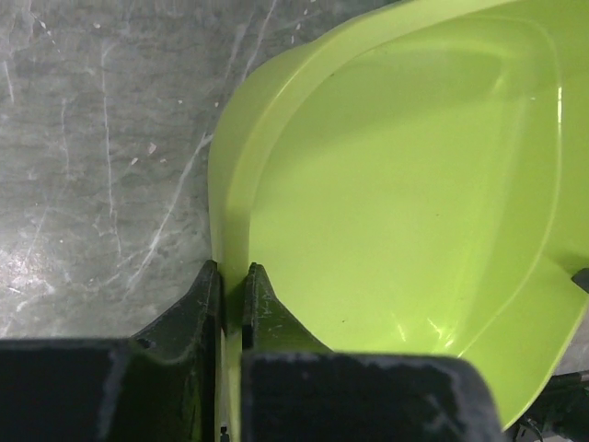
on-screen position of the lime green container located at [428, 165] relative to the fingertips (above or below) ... above
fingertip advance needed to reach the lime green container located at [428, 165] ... 115 mm
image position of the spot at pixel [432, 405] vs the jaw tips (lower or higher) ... lower
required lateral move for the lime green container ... right
